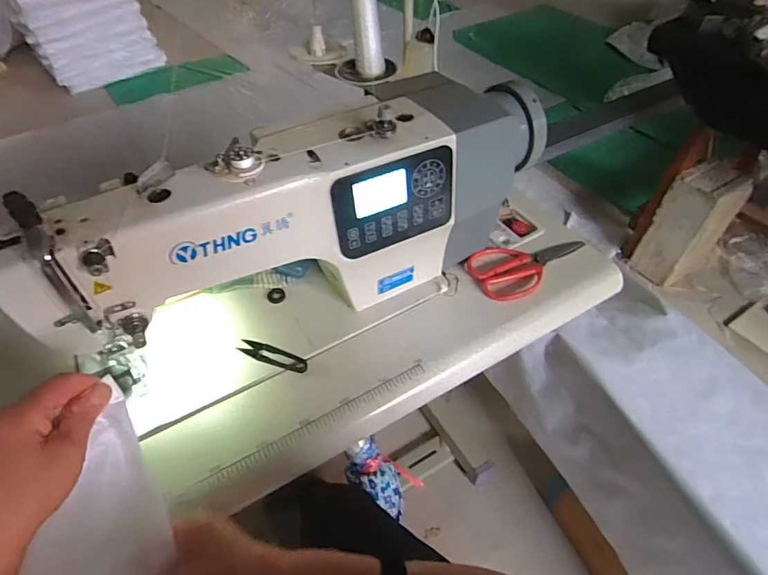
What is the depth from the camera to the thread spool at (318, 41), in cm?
92.9
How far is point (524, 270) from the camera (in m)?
0.667
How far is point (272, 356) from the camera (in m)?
0.573
